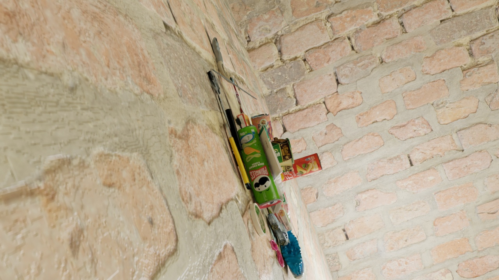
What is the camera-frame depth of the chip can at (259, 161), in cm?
102.5
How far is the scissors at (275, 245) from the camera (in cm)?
102.5
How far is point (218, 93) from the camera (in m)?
1.011
